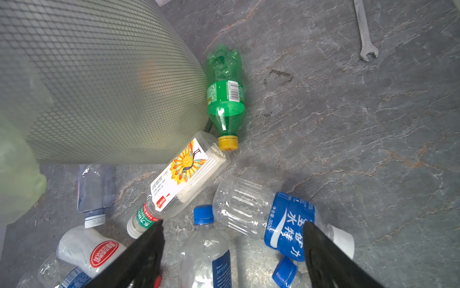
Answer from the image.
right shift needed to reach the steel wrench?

Yep.

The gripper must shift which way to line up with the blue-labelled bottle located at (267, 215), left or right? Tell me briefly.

Right, I think.

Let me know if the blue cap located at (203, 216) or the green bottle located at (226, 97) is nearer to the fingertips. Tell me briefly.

That's the blue cap.

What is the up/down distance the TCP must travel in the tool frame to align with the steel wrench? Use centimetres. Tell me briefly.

Target offset 9.2 cm up.

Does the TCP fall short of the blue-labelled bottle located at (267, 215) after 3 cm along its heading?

Yep.

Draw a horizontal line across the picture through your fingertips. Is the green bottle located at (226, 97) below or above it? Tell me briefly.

In the picture, the green bottle located at (226, 97) is above the fingertips.

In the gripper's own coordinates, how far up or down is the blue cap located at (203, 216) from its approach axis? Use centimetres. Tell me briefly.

It's 11.2 cm down in the gripper's frame.

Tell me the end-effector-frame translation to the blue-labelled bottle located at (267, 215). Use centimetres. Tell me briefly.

Go 4.3 cm right, 7.3 cm down and 7.0 cm forward.

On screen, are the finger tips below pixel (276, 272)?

Nope.

